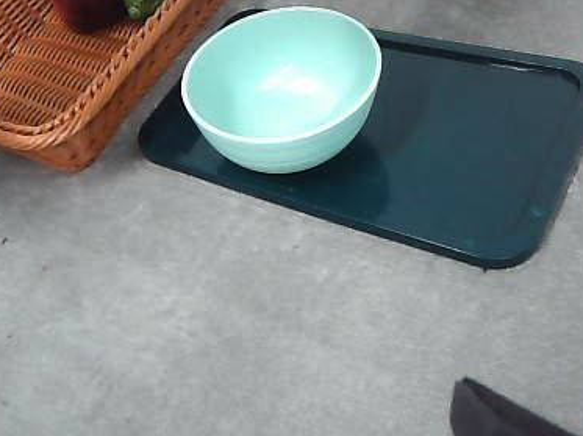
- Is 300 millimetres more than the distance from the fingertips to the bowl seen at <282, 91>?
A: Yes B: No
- B
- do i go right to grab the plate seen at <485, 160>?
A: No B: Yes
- B
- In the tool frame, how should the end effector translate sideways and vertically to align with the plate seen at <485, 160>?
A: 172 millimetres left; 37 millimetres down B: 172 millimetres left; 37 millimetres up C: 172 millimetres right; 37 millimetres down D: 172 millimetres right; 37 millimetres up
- C
